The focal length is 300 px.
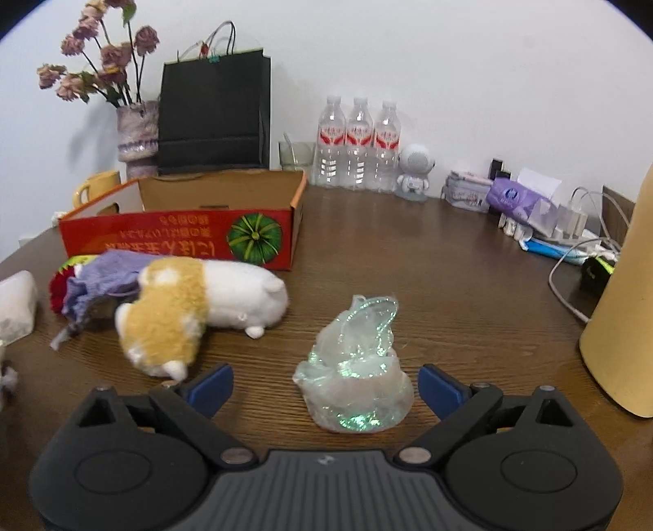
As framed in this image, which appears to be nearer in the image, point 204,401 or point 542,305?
point 204,401

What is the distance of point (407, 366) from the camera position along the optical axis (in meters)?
0.221

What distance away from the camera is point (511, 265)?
0.402m

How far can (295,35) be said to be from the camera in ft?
1.717

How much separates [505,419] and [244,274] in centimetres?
19.9

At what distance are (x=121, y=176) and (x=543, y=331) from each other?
1044 mm

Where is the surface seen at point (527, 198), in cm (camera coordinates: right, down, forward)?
(38.0, -18.4, 46.8)

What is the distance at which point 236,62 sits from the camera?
48.0cm

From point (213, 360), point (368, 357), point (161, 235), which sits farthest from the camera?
point (161, 235)

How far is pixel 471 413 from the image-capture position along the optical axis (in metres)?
0.072

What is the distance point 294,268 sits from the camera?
1.112 ft

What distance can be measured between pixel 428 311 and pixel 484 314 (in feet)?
0.212

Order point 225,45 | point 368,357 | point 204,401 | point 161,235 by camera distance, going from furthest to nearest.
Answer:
point 225,45 > point 161,235 > point 368,357 > point 204,401

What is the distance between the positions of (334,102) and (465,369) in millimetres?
624

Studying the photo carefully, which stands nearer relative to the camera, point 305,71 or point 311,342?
point 311,342

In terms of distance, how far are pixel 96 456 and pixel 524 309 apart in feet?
1.235

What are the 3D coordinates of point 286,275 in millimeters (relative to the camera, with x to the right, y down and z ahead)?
(-44, -21, 323)

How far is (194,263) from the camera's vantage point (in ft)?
0.721

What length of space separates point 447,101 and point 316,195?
41.2 cm

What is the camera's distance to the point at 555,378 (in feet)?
0.679

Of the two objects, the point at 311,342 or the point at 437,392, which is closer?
the point at 437,392

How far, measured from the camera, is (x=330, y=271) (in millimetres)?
340

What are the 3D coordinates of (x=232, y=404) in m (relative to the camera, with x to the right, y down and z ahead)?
(-0.061, 0.071, 0.180)
